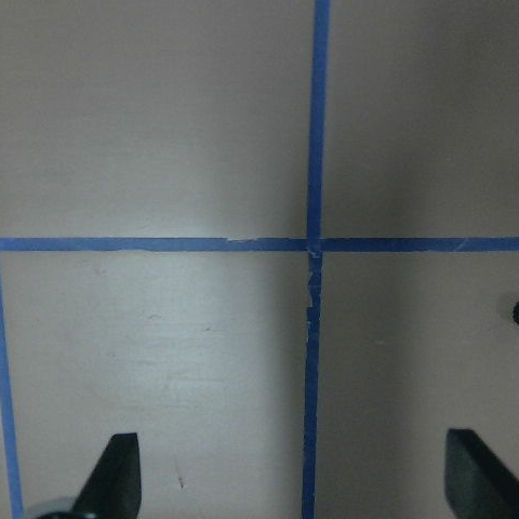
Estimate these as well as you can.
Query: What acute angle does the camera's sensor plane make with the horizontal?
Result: 12°.
